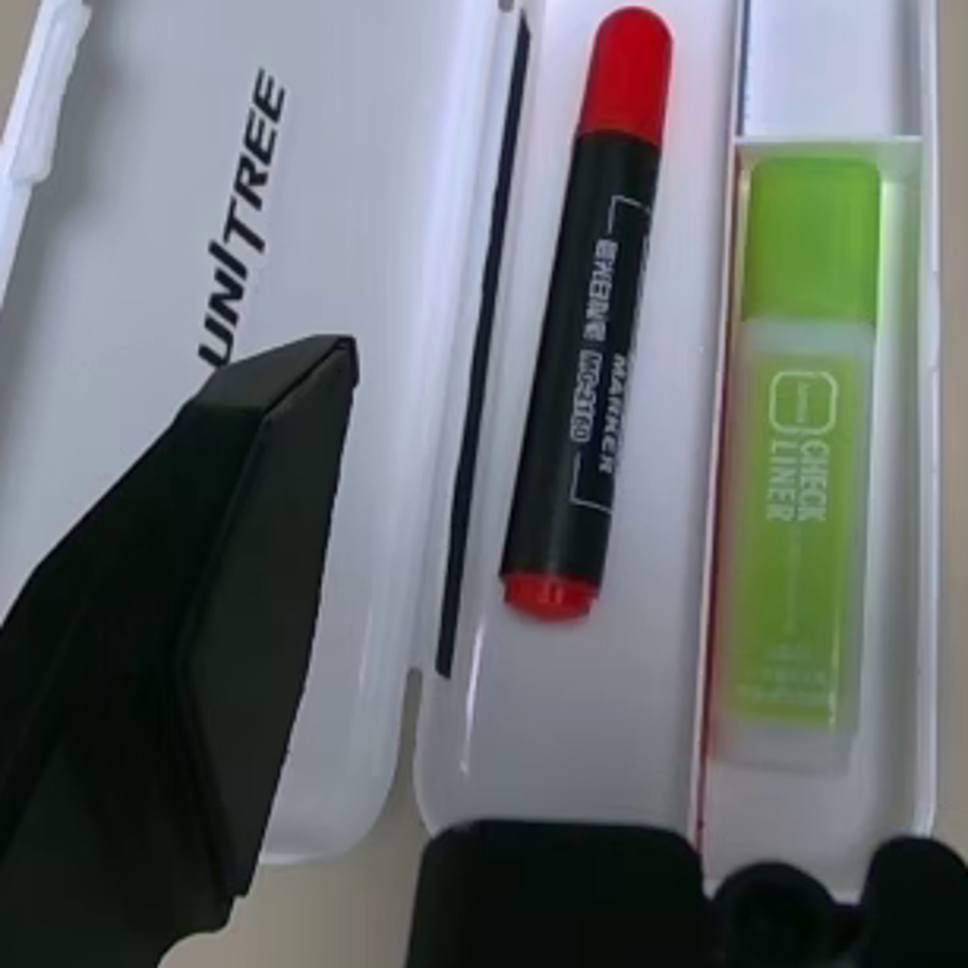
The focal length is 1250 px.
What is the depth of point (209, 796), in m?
0.083
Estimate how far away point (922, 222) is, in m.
0.240
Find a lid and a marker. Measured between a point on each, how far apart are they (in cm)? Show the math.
Lid: at (818, 206), depth ≈ 23.7 cm
Marker: at (556, 537), depth ≈ 22.0 cm
Offset in the image plane ≈ 7.8 cm
Depth offset = 23.7 - 22.0 = 1.7 cm
Straight-line distance = √(offset in the image plane² + depth offset²) = √(7.8² + 1.7²) = 8.0 cm
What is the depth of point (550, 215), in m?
0.252
